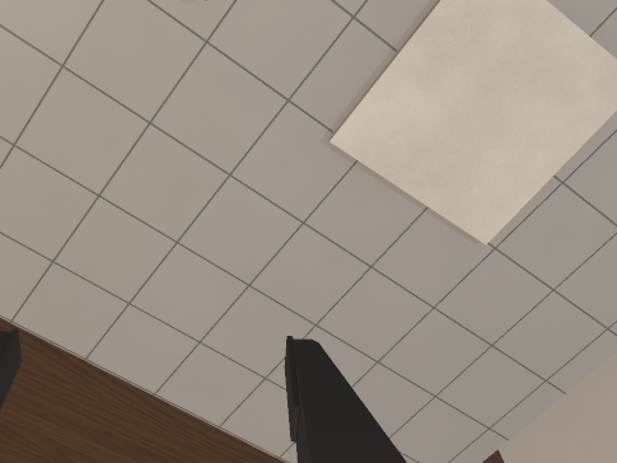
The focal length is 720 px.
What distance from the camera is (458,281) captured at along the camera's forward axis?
0.399 meters

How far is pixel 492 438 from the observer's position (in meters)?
0.461

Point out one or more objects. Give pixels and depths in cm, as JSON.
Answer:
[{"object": "tile", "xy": [485, 99], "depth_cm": 34.7}]

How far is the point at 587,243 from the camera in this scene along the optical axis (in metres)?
0.397

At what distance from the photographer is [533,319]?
41.8cm

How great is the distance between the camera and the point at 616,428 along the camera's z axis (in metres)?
0.644

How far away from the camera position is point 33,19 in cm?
30.4

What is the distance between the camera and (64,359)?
55.12 inches

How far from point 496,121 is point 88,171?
0.195m

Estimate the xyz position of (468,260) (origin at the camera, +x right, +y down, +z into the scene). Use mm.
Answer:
(84, 15, 393)

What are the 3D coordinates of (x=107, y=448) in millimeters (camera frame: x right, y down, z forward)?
(-437, 473, 1528)

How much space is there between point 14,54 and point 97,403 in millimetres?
1274

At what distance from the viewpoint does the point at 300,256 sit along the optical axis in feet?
1.244
